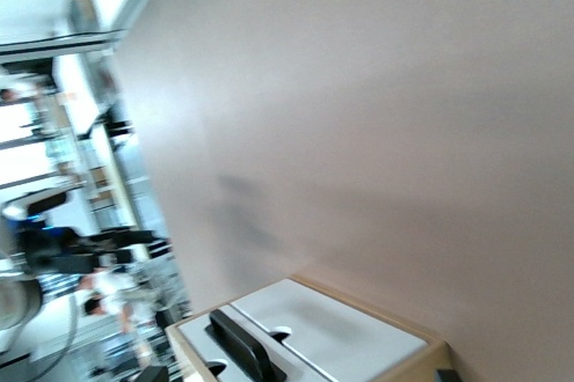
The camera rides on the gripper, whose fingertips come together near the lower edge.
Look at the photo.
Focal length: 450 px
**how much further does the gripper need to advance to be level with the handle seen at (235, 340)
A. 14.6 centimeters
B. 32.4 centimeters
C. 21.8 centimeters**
B. 32.4 centimeters

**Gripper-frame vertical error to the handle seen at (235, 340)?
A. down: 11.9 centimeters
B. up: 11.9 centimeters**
A. down: 11.9 centimeters

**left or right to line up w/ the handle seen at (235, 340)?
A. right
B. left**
B. left

